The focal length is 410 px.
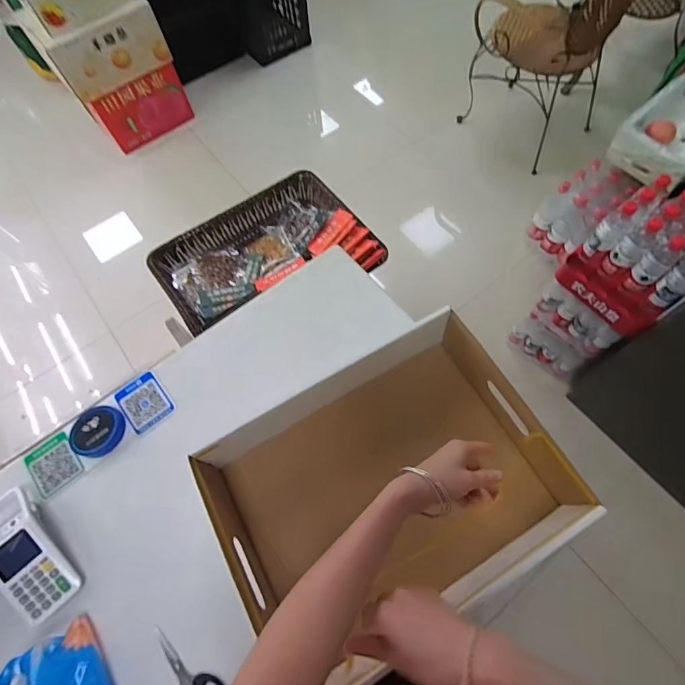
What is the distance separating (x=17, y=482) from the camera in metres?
0.599

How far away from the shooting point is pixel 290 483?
659 mm

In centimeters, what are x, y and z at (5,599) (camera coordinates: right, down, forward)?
(-41.6, 31.9, 53.0)

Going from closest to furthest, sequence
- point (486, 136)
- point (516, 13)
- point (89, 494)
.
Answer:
1. point (89, 494)
2. point (516, 13)
3. point (486, 136)

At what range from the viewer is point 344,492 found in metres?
0.703

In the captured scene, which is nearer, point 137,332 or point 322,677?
point 322,677

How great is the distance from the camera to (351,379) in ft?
2.272

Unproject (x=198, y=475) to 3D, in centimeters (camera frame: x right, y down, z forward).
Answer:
(-17.8, 16.5, 51.7)

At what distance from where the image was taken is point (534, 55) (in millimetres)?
1370

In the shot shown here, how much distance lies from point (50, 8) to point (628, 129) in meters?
1.781

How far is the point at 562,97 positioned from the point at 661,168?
2.488 feet

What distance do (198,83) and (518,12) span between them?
1279 mm

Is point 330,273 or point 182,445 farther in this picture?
point 330,273

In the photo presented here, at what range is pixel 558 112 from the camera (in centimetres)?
169.8

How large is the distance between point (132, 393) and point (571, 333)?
3.767 ft

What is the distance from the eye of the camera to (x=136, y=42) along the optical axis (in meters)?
1.472

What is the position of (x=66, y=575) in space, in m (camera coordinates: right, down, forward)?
(-0.354, 0.301, 0.547)

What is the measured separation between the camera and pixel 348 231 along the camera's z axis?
875 mm

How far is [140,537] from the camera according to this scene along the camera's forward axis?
592 mm

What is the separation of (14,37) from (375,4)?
1.712 meters

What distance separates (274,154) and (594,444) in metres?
2.040

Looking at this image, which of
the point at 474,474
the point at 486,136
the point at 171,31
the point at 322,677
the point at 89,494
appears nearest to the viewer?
the point at 322,677

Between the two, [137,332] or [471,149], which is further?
[471,149]
